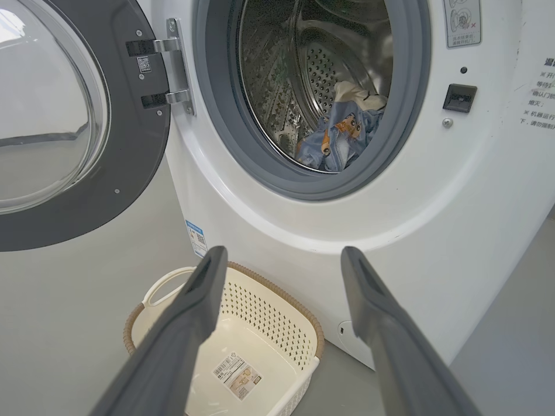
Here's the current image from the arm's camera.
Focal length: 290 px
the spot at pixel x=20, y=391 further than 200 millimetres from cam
Yep.

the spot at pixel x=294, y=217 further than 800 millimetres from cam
Nope.

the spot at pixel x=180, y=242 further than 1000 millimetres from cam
Nope.

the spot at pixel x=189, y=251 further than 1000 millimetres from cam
Nope.

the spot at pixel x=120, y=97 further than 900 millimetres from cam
Nope.

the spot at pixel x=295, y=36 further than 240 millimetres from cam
Yep.

